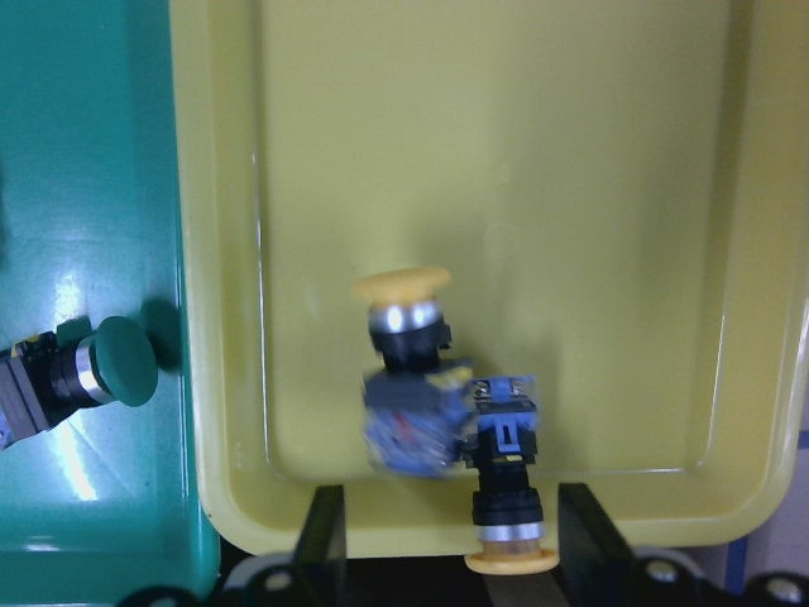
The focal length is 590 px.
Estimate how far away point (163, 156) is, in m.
0.245
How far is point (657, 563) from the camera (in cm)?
10.9
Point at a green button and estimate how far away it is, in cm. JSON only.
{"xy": [124, 354], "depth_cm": 23.7}
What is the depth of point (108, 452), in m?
0.268
